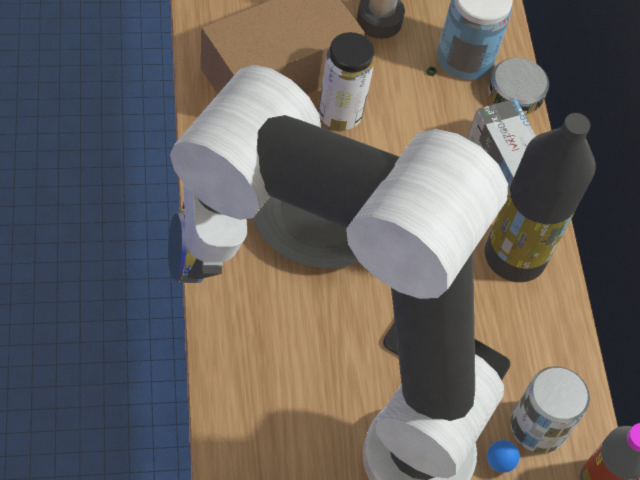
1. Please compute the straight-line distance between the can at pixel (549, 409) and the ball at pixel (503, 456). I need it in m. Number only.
0.09
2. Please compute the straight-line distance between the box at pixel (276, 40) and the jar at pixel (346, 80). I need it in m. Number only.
0.13
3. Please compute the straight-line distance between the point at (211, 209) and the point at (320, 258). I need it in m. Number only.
0.37
